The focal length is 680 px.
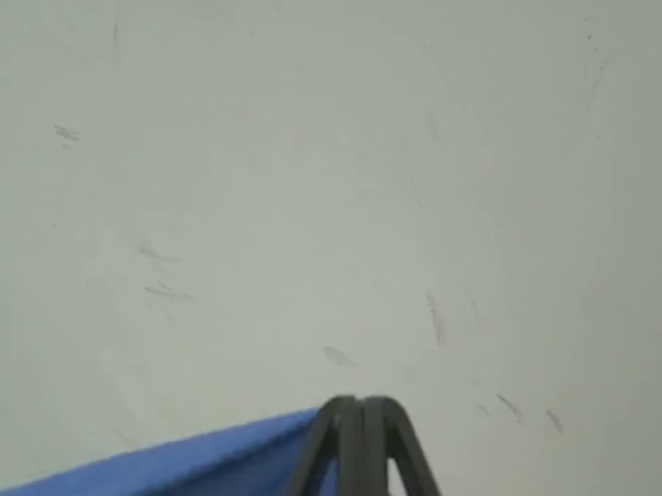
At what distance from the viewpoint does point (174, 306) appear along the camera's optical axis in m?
0.374

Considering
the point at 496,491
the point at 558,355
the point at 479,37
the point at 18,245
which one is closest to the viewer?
the point at 479,37

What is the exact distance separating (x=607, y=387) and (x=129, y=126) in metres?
0.250

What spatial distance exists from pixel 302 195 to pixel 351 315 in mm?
63

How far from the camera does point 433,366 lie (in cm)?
32.2

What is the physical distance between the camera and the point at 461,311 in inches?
11.88

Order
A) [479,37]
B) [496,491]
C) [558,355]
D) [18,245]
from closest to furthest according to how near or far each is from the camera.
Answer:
1. [479,37]
2. [558,355]
3. [496,491]
4. [18,245]

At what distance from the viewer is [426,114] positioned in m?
0.269

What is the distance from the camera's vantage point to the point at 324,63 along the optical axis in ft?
0.913

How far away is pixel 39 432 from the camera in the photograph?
496 millimetres

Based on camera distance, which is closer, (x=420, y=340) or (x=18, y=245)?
(x=420, y=340)

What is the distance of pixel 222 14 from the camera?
0.287 m

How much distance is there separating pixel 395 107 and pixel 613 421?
0.169 metres

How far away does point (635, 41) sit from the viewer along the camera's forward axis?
0.229 m

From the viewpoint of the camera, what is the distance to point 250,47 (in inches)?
11.36

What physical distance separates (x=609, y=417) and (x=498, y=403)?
5.1 centimetres

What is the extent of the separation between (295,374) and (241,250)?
0.076 metres

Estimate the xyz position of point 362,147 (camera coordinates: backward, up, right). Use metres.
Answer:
(-0.287, 0.041, 0.013)

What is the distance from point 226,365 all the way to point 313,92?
0.167m

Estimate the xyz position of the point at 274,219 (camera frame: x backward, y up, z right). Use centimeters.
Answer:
(-32.1, 1.2, -2.6)

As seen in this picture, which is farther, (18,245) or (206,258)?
(18,245)

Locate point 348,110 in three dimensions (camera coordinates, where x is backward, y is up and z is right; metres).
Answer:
(-0.282, 0.055, 0.007)
